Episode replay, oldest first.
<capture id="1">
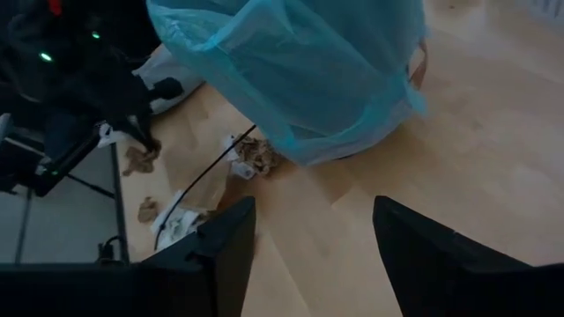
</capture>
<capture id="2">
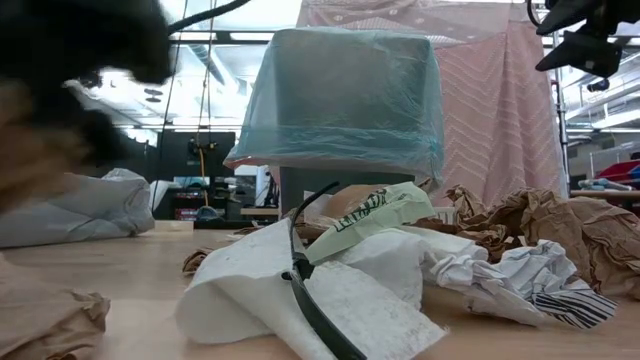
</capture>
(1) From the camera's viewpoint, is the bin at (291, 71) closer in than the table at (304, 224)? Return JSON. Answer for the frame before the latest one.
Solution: {"answer": true}
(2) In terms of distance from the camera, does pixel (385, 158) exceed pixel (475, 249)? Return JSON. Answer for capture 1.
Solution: {"answer": true}
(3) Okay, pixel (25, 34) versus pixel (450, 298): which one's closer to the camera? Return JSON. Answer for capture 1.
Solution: {"answer": "pixel (450, 298)"}
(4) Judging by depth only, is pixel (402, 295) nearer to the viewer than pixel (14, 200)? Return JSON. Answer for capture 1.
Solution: {"answer": true}
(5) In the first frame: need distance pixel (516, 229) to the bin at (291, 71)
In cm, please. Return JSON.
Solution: {"answer_cm": 24.2}
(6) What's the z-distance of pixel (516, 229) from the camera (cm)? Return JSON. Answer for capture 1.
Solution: {"answer_cm": 25.2}
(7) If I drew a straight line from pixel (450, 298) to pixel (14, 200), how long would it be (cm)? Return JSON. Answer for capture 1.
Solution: {"answer_cm": 321.4}
